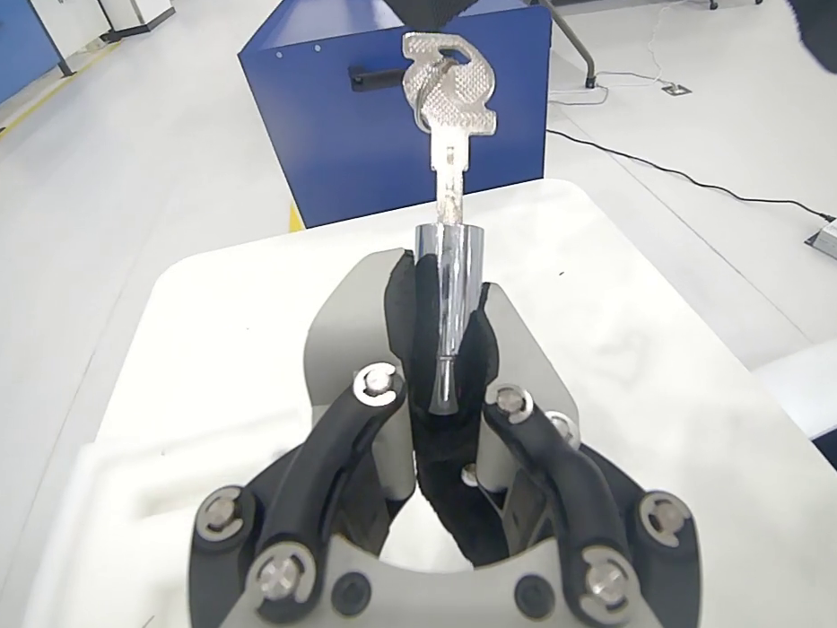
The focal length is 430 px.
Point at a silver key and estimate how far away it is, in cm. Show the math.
Position in the image: (449, 96)
Edge pixels: (420, 128), (495, 126)
Span in pixels = √((495 - 420)² + (128 - 126)²) = 75 px
Physical span ≈ 2.3 cm
Distance = focal length · physical span / span in pixels = 430 · 2.3 / 75 = 13.2 cm
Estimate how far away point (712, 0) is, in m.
3.421
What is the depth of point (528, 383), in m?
0.097
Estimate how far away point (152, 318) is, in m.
0.507
